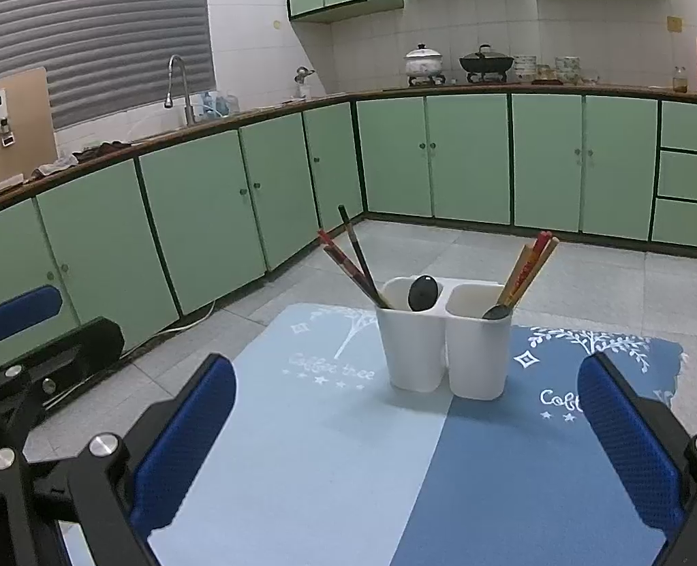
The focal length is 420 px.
If I'm looking through this camera, how far away is the dark spoon located at 497,312?
[a] 0.8m [b] 0.2m [c] 1.8m [d] 0.4m
[d] 0.4m
Check: pixel 174,534 nearer than 0.21m to camera?
[a] No [b] Yes
[a] No
distance from camera to pixel 470,406?
[a] 1.1m [b] 1.7m [c] 0.5m [d] 0.7m
[c] 0.5m
State how much farther from the camera pixel 272,21 is than pixel 527,73.
[a] 0.1m [b] 0.6m [c] 0.3m
[b] 0.6m
